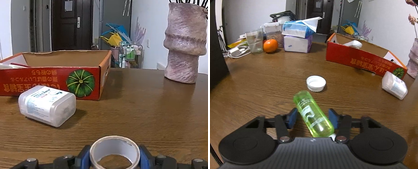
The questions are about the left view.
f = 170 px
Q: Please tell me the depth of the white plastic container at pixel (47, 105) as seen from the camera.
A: Somewhere near 0.244 m.
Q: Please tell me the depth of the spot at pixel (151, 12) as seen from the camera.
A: Somewhere near 1.672 m.
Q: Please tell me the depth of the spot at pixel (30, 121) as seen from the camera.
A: Somewhere near 0.270 m.
